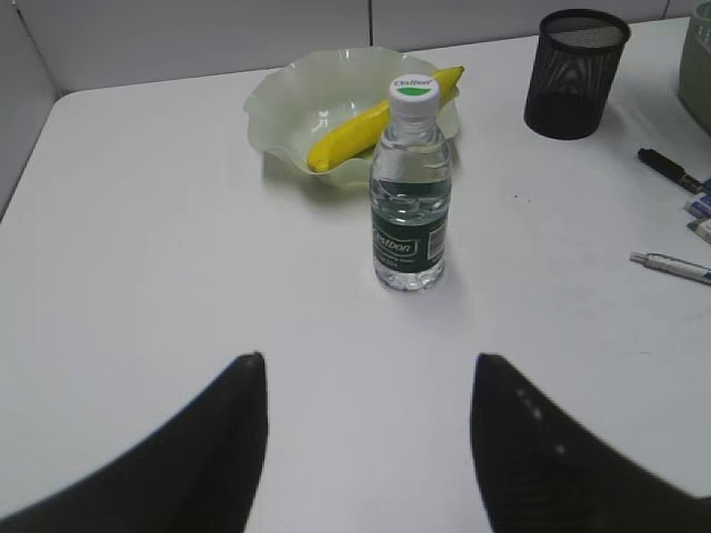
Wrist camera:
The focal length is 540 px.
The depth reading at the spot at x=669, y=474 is 33 centimetres.
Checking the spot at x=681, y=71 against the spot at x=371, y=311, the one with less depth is the spot at x=371, y=311.
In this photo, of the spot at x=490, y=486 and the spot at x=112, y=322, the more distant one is the spot at x=112, y=322.
